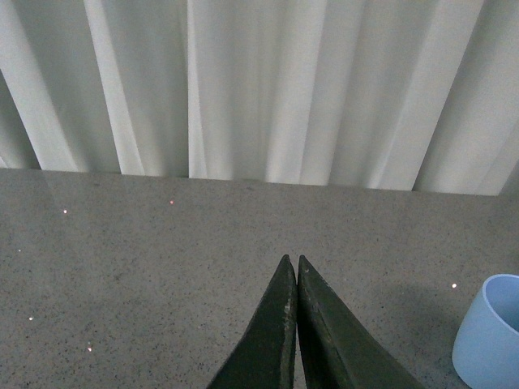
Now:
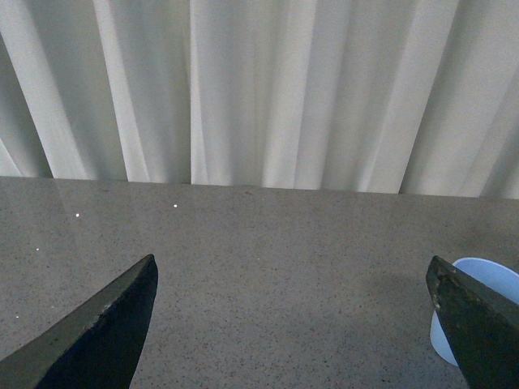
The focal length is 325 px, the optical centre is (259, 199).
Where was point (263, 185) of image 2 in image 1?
[267, 179]
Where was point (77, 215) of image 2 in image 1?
[65, 211]
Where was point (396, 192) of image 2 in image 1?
[409, 189]
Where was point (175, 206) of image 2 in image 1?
[171, 202]
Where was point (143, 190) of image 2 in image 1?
[137, 185]
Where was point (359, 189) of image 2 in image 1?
[370, 185]
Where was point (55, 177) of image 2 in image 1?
[43, 168]
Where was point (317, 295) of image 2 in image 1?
hidden
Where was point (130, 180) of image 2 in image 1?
[123, 173]
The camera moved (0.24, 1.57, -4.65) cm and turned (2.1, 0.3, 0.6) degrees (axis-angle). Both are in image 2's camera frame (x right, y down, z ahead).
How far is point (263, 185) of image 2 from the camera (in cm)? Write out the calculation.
Match in image 1: (267, 179)
Lens distortion: small
Without the rotation = (267, 179) rotated by (-2.1, -0.3, -0.6) degrees = (265, 191)
Disparity in y = 191 − 185 = 6 px, too small to triangulate
Depth ≈ 69.5 cm
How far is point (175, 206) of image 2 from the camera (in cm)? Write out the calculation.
Match in image 1: (171, 202)
Lens distortion: small
Without the rotation = (171, 202) rotated by (-2.1, -0.3, -0.6) degrees = (169, 215)
Disparity in y = 215 − 206 = 9 px, too small to triangulate
Depth ≈ 60.9 cm
